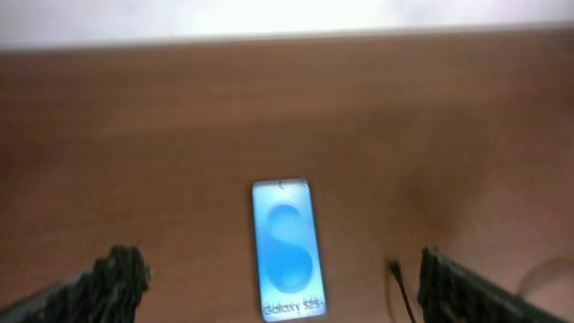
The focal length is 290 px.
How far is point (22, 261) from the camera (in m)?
0.316
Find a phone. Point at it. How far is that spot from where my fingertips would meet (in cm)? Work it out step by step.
Where the fingertips would meet: at (284, 265), depth ~ 9.5 cm
Phone: at (291, 291), depth ~ 33.4 cm
Ahead = object depth - fingertip depth = 33.4 - 9.5 = 23.9 cm
Right of the fingertips ~ 0.6 cm
Down from the fingertips ~ 11.5 cm
Total distance = sqrt(ahead**2 + right**2 + down**2) = sqrt(23.9**2 + 0.6**2 + 11.5**2) = 26.5 cm
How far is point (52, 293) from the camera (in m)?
0.064
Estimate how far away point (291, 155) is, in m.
0.399
